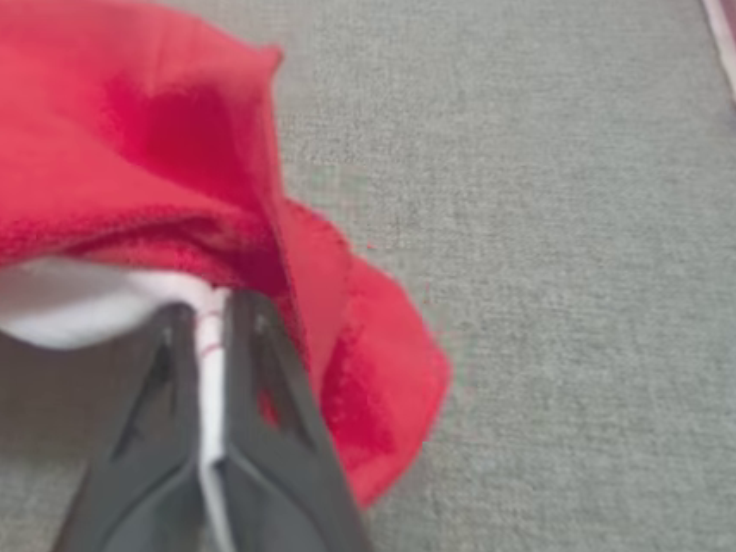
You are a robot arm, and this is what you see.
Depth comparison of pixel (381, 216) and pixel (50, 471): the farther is pixel (381, 216).
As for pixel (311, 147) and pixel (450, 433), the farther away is pixel (311, 147).
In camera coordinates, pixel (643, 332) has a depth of 0.17m.
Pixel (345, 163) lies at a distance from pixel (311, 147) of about 0.01m.
